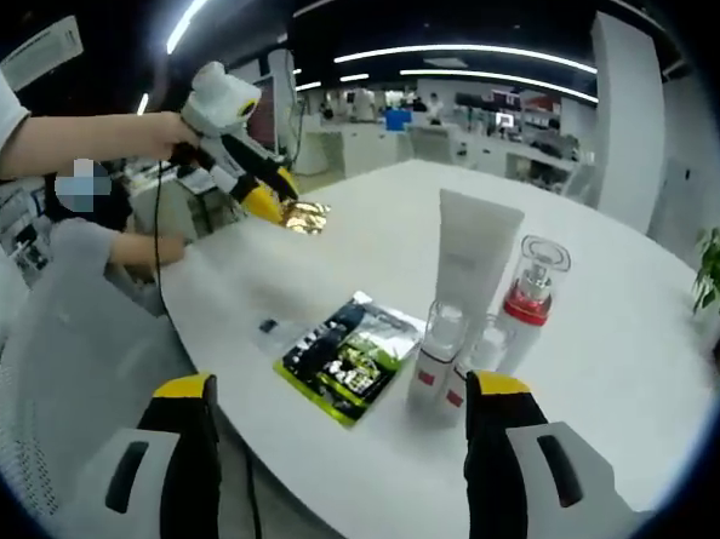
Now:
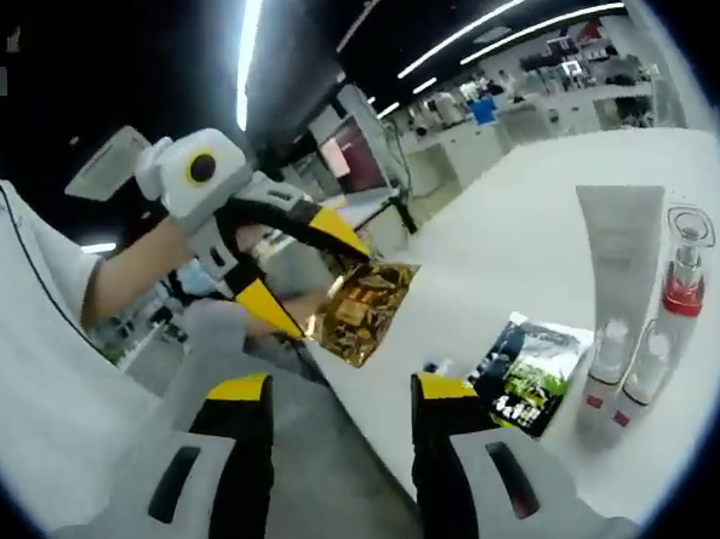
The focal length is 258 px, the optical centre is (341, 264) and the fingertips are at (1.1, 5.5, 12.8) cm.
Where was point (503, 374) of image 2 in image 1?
[338, 342]
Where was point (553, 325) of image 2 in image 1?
[395, 311]
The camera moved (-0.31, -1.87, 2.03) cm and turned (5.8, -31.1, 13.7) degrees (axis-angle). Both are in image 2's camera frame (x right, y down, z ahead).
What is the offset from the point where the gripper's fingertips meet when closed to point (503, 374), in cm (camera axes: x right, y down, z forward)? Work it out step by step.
Match in image 1: (338, 342)
Lens distortion: too large to triangulate
Depth ≈ 21.5 cm
Right of the camera ≈ 17.2 cm
Down from the camera ≈ 11.7 cm
Offset = (right, down, depth) - fingertips = (17.2, 11.7, 21.5) - (1.1, 5.5, 12.8) = (16.1, 6.2, 8.7) cm
Between the fingers? no
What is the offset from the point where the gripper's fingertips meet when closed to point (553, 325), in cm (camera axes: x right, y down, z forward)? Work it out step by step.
Match in image 1: (395, 311)
Lens distortion: too large to triangulate
Depth ≈ 21.6 cm
Right of the camera ≈ 24.5 cm
Down from the camera ≈ 7.0 cm
Offset = (right, down, depth) - fingertips = (24.5, 7.0, 21.6) - (1.1, 5.5, 12.8) = (23.4, 1.5, 8.8) cm
Between the fingers? no
